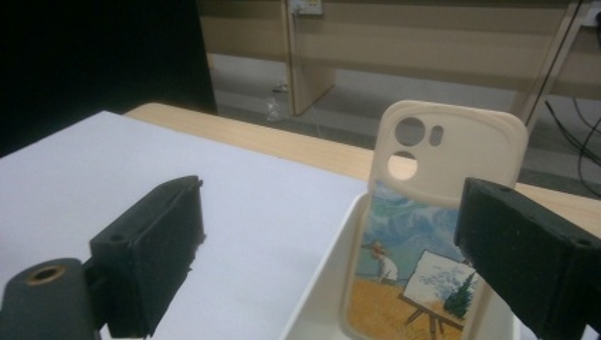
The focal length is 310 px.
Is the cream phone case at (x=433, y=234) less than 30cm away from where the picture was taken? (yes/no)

yes

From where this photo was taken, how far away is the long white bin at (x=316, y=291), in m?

0.168

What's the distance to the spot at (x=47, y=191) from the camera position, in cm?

39.7

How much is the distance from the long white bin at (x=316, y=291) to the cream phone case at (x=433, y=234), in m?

0.081

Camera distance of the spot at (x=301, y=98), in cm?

190.5

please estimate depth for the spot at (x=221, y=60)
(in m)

2.789

